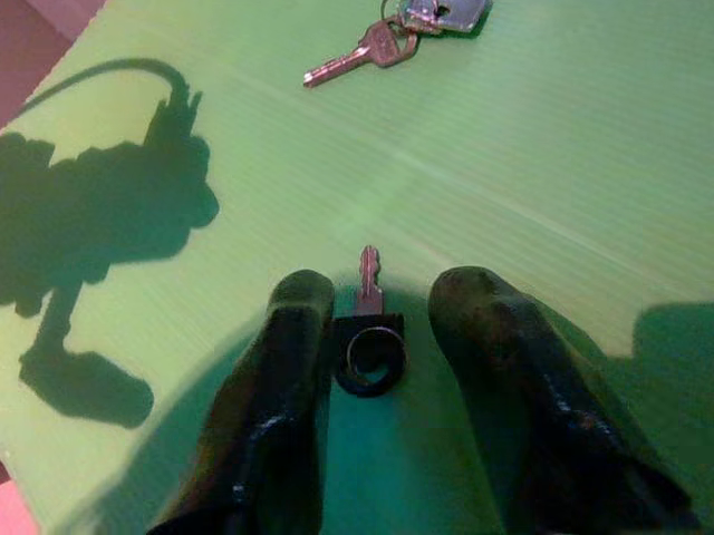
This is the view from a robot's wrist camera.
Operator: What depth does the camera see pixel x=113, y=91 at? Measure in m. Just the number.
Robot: 0.207
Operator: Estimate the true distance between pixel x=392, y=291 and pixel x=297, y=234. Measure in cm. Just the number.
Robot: 3.8
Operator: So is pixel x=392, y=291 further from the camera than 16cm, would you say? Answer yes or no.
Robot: no
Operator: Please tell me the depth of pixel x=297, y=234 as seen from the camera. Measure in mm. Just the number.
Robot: 139
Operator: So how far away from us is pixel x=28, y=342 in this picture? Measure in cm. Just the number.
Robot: 16.4
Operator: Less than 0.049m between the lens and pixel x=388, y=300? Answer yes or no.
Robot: no
